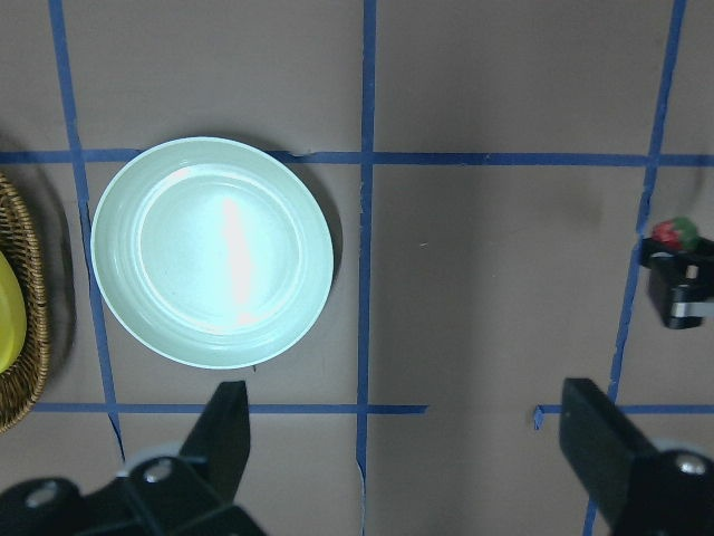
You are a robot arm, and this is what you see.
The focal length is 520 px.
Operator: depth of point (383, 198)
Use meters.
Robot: 0.442
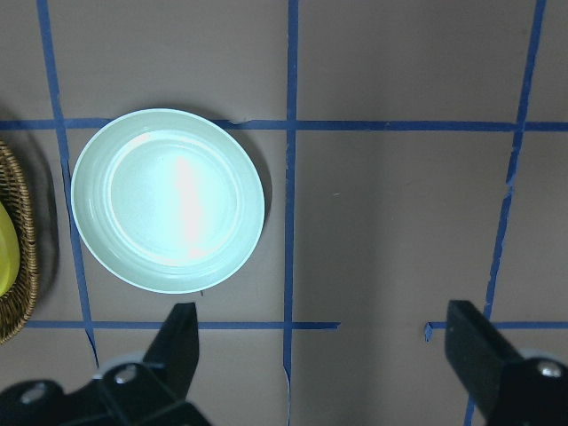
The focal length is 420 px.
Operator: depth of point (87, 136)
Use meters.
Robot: 0.430
